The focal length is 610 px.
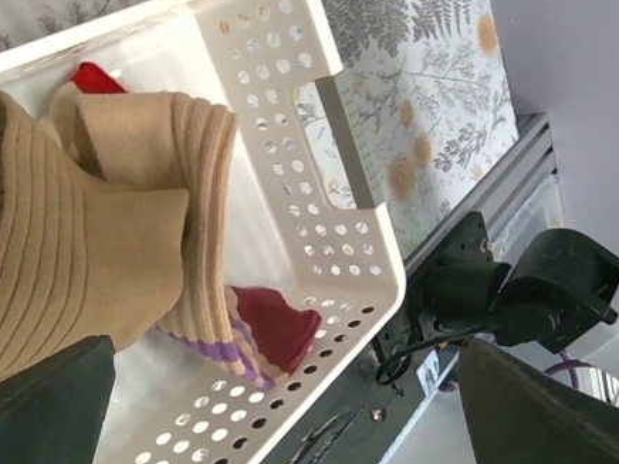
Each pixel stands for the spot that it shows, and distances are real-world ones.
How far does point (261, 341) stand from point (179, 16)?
0.193 m

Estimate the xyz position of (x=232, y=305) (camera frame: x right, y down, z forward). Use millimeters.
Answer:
(-46, 44, 361)

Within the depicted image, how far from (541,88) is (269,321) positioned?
1.745ft

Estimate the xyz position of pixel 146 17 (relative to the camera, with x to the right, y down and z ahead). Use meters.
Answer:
(-0.067, -0.087, 0.252)

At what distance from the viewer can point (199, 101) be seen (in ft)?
0.942

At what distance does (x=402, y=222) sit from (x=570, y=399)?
43.3 cm

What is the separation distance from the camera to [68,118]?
0.944ft

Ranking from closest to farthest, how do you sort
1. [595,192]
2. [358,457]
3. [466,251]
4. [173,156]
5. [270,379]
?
[173,156], [270,379], [358,457], [466,251], [595,192]

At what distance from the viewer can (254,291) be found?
38.5 cm

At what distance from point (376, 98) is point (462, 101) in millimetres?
140

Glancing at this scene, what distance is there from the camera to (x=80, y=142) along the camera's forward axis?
0.945ft

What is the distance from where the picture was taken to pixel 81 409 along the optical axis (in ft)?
0.404

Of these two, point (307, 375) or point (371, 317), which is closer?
point (307, 375)

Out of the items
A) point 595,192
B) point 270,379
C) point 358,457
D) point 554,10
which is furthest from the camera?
point 595,192

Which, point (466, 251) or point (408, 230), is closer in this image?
point (408, 230)

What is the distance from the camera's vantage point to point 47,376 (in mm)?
109

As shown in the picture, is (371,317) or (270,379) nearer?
(270,379)

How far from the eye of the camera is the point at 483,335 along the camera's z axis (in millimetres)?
519

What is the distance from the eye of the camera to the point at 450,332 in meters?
0.537

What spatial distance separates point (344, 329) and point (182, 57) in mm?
185

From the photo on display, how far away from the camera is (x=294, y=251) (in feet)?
1.357

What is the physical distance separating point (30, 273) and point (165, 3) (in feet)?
0.401

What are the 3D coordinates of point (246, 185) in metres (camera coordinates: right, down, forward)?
(-0.041, -0.029, 0.394)
